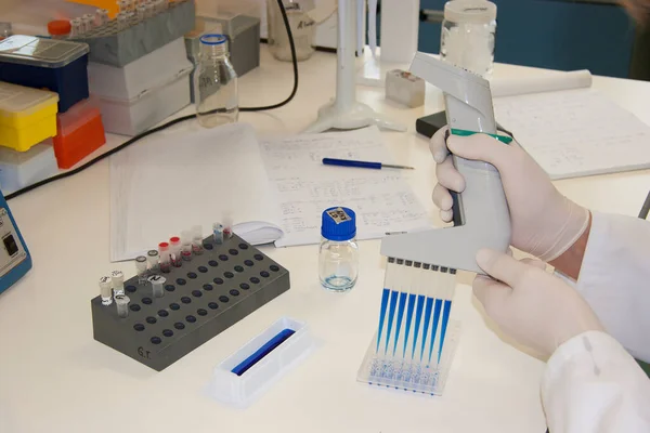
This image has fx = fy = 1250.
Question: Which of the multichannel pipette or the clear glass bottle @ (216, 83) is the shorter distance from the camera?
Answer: It's the multichannel pipette.

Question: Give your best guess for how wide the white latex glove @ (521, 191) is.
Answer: Approximately 105 mm.

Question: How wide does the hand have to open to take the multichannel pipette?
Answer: Around 113 mm, I'd say.

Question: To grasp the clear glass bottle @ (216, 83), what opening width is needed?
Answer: My estimate is 57 mm.

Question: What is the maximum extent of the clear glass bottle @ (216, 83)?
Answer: 122 mm, roughly.

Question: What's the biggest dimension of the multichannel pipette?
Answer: Somewhere around 298 mm.

